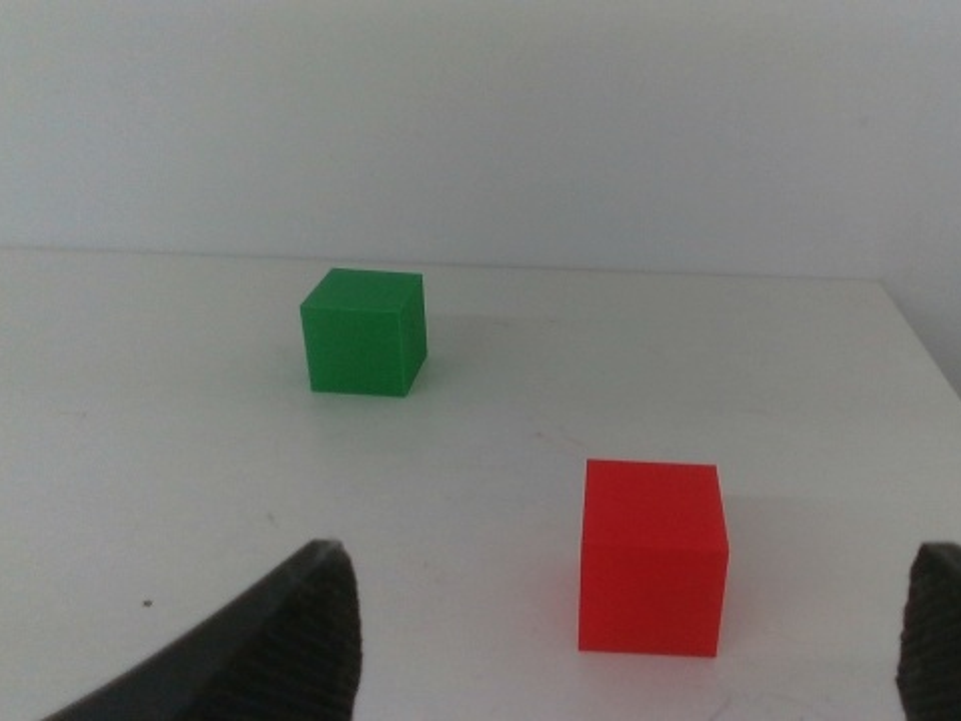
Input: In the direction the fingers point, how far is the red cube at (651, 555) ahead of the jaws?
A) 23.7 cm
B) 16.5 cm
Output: B
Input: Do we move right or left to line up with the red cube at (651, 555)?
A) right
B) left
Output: A
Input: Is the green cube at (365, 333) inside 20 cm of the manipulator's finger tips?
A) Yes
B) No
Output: B
